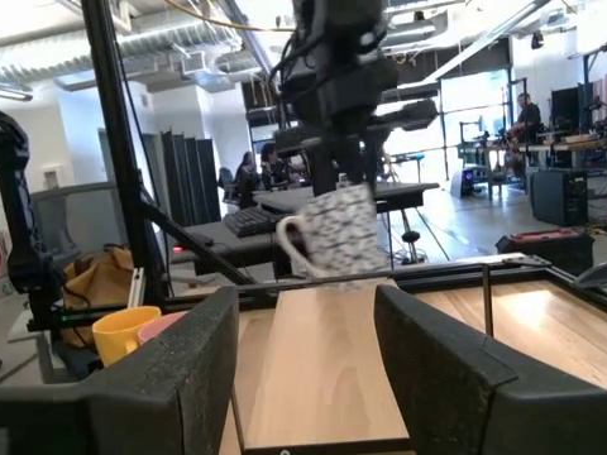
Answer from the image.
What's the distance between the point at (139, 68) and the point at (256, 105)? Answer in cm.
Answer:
133.9cm
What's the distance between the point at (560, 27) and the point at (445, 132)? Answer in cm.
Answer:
161.3cm
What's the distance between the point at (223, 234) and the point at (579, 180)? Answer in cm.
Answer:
376.6cm
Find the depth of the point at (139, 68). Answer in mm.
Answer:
4379mm
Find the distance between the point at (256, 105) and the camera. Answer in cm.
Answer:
461.9cm
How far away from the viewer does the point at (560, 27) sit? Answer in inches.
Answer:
184.0in
